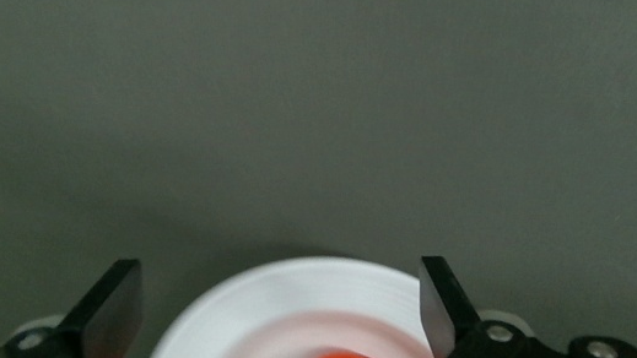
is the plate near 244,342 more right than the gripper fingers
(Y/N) N
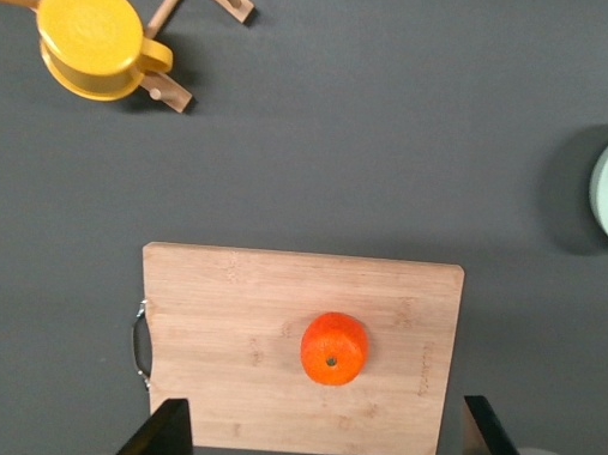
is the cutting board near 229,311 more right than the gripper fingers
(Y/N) N
